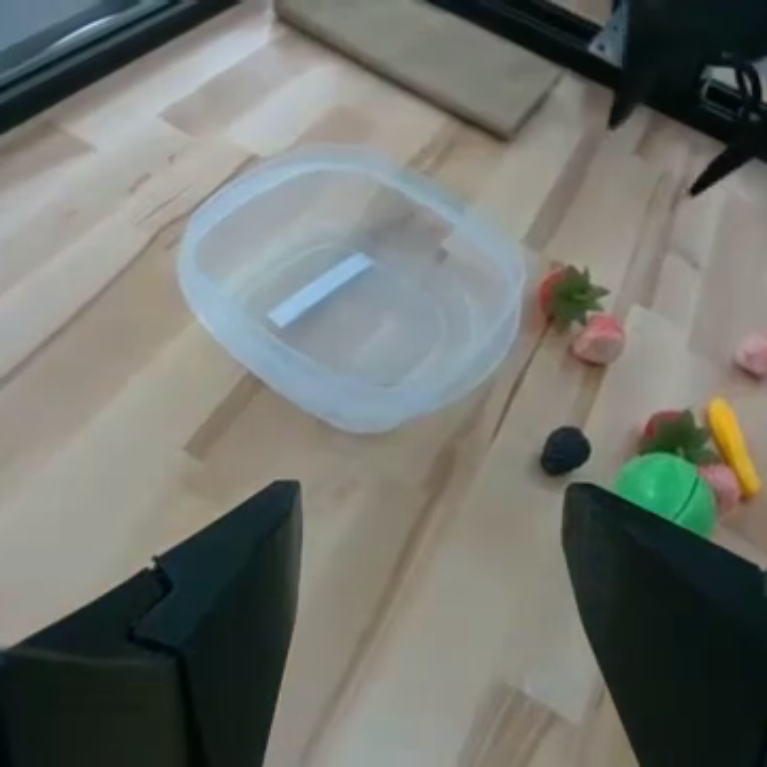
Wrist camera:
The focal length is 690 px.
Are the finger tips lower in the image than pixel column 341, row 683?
No.
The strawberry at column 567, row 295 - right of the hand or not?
Yes.
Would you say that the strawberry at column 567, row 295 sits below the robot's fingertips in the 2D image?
No.
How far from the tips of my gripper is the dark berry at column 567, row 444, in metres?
0.266
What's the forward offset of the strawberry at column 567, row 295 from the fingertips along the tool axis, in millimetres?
327
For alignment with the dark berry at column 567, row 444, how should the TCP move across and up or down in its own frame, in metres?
right by 0.091 / down by 0.093
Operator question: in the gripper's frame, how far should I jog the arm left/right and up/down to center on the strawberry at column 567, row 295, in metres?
right by 0.110 / down by 0.035
